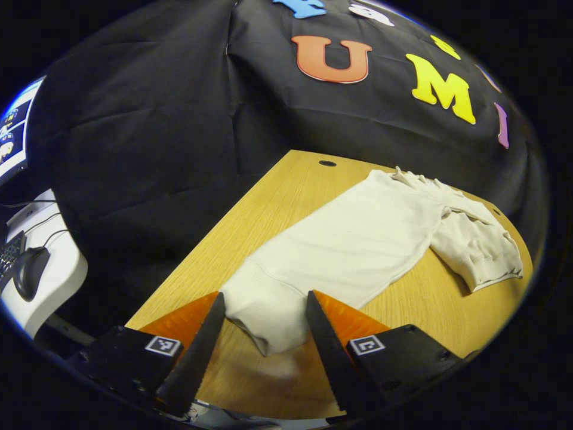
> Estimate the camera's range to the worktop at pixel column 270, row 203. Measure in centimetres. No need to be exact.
28 cm
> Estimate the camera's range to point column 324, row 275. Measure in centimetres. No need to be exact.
16 cm
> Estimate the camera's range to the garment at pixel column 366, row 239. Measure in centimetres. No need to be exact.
21 cm
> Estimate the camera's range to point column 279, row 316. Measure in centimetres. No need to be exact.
12 cm
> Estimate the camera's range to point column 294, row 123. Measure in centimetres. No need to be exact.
62 cm
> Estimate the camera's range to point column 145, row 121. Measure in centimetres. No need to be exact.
39 cm
